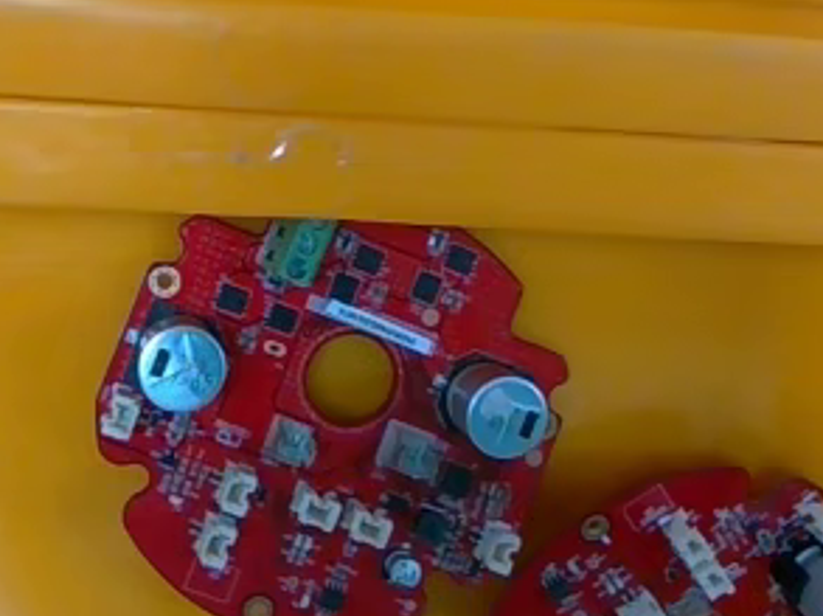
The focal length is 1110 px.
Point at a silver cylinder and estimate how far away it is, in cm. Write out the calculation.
Position in the image: (498, 412)
Edges: (460, 371), (536, 446)
Size in pixels = sqrt((536 - 460)^2 + (446 - 371)^2) = 107 px
Physical size: about 2.0 cm
Depth = focal length * physical size / size in pixels = 1110 * 2.0 / 107 = 20.7 cm
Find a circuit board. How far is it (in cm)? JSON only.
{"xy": [259, 507], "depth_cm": 22.1}
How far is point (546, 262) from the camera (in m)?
0.229
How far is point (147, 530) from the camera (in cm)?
22.0
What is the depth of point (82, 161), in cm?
15.2
